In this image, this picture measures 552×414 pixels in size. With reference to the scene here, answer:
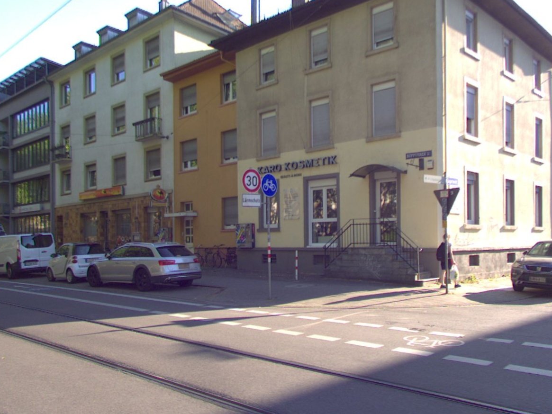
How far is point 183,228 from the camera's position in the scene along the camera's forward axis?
2499 centimetres

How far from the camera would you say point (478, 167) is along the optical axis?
1690cm

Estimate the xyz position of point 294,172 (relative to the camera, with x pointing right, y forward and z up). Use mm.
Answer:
(736, 18724, 1325)

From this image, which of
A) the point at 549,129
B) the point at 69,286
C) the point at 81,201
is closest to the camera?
the point at 69,286

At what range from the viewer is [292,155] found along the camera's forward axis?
62.0ft

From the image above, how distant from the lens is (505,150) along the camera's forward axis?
18630 millimetres

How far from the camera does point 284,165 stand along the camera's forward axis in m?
19.2

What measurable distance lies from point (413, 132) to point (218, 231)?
10.8 meters

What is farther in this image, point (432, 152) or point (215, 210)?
point (215, 210)

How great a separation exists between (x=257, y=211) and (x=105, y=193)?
1368 cm

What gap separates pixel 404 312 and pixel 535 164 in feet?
48.7

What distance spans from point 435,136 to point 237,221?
33.7ft

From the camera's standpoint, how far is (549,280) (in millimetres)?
12745

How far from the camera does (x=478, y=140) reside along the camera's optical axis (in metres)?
17.1

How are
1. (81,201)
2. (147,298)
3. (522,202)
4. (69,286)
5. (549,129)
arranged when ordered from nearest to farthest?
(147,298), (69,286), (522,202), (549,129), (81,201)

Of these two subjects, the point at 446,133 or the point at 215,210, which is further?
the point at 215,210

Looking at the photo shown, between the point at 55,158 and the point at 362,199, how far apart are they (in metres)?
26.0

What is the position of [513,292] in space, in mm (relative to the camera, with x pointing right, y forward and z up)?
(6524, 12834, -2294)

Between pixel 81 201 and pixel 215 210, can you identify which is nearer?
pixel 215 210

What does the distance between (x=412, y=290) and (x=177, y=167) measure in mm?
15719

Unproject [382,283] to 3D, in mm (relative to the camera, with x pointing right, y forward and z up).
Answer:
(3151, 13863, -2217)

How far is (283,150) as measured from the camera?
1916 centimetres

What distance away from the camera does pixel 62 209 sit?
33.9 metres
